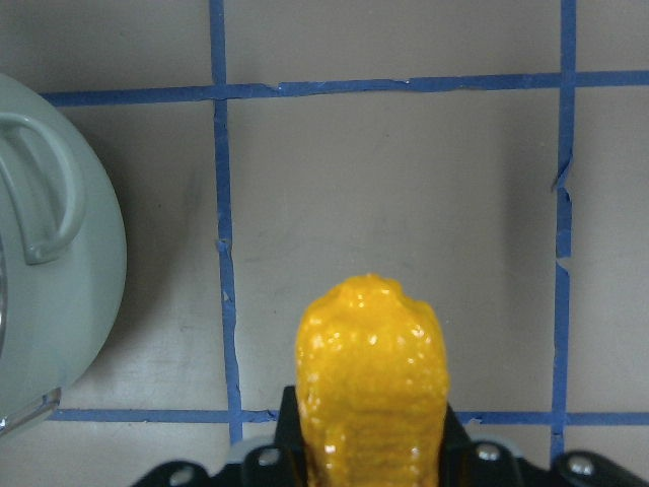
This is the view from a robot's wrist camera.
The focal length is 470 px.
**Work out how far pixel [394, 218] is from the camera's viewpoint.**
Approximately 12.9 in.

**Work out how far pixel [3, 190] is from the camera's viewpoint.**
Approximately 8.5 in.

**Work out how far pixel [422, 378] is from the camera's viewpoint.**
Approximately 5.0 in.

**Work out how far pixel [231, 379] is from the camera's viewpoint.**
Approximately 13.8 in.

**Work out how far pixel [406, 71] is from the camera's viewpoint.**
Approximately 12.4 in.

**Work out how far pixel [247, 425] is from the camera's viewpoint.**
Approximately 13.9 in.

